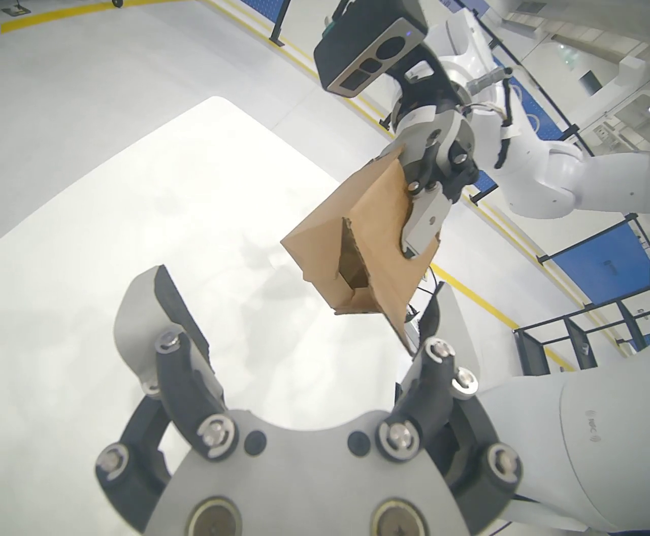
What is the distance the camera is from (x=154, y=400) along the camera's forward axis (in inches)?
2.99

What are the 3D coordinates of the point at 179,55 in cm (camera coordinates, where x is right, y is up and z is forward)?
(-88.4, 146.5, 153.0)

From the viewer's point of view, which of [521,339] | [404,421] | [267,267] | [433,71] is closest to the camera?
[404,421]

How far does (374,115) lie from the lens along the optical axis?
261.6 cm

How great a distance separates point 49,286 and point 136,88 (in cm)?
154.9

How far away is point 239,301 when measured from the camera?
14.23 inches

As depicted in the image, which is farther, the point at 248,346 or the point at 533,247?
the point at 533,247

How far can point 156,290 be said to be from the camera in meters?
0.088

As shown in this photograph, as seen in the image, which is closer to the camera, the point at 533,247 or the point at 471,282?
the point at 471,282

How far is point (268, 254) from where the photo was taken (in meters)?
0.426

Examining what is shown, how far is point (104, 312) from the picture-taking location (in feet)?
0.887

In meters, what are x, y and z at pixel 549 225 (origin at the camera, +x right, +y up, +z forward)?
(3.038, 0.601, 2.912)

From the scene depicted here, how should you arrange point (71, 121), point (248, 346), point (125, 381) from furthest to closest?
point (71, 121)
point (248, 346)
point (125, 381)

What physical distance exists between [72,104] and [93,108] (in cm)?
8.6

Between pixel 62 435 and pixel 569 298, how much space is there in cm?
471.2

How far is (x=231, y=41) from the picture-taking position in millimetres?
1950

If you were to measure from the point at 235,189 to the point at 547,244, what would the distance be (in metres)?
4.260

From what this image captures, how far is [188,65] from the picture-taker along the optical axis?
152.1cm

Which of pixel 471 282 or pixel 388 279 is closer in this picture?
pixel 388 279

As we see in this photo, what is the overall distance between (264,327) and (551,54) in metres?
5.786

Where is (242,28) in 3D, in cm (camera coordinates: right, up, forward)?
(-65.2, 233.9, 217.4)

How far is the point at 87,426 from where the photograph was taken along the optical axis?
220mm

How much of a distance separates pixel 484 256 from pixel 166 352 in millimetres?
2935
